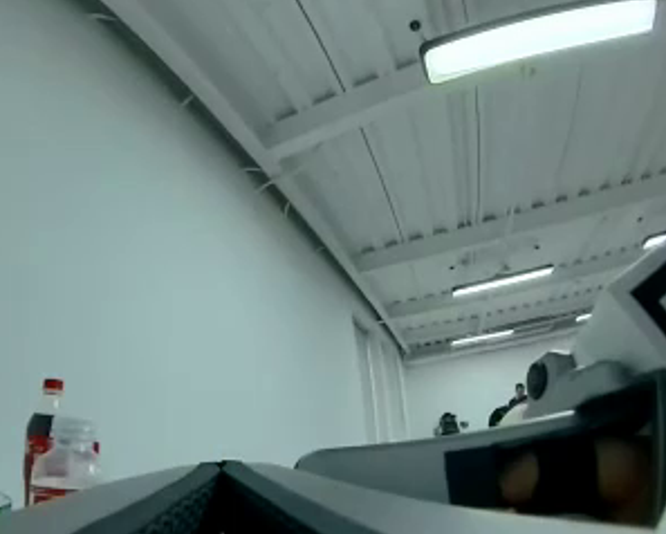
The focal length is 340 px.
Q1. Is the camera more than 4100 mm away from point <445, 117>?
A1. nope

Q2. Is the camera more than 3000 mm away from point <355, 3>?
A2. nope

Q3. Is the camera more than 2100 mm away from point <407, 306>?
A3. yep

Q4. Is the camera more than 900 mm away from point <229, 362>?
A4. yep

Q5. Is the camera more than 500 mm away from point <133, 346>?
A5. yep

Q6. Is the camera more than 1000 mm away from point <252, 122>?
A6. yep

